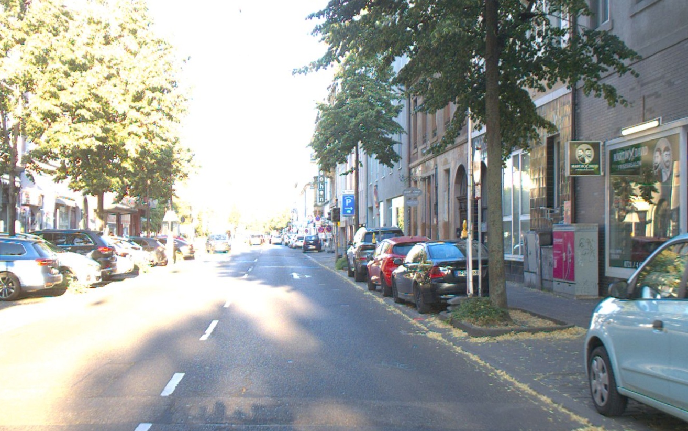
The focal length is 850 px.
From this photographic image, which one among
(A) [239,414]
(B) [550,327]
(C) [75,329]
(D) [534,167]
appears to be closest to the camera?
(A) [239,414]

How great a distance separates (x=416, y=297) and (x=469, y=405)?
9.99 m

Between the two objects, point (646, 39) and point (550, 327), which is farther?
point (646, 39)

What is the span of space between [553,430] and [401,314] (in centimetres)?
1020

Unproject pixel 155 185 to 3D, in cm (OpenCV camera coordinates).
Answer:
(-1123, -170, 4982)

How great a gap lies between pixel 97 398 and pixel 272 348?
3802mm

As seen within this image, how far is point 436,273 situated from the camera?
660 inches

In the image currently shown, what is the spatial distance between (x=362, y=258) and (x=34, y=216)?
22099 millimetres

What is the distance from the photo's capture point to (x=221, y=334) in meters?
13.0

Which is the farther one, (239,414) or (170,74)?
(170,74)

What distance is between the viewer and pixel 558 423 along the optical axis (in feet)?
23.9

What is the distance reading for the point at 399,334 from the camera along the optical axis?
540 inches

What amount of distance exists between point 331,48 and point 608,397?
7500 millimetres

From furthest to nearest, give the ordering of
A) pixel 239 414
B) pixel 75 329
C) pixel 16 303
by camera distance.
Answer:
pixel 16 303, pixel 75 329, pixel 239 414

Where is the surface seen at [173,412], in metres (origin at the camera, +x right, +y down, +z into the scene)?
(-1.49, 1.64, 7.26)

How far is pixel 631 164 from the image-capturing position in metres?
17.0

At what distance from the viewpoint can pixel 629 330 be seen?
23.1 ft

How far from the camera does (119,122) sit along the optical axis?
3713 cm

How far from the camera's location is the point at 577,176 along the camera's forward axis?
19872 millimetres

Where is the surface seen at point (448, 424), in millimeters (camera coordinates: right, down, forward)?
(872, 1671, 7106)

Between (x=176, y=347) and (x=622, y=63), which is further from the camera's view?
(x=622, y=63)

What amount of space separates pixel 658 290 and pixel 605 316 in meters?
0.70

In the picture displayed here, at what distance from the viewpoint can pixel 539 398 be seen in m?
8.41
